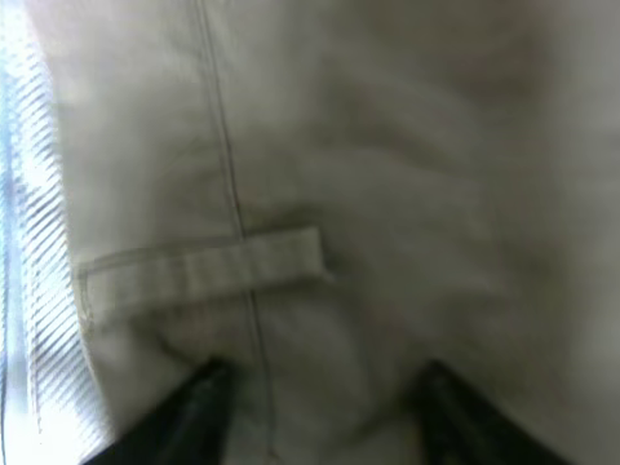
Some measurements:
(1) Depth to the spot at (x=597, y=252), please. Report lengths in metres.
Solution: Approximately 0.094 metres
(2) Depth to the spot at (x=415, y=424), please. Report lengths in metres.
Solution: Approximately 0.092 metres
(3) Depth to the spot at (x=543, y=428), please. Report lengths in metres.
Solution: Approximately 0.093 metres
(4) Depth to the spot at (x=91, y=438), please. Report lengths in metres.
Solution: Approximately 0.091 metres
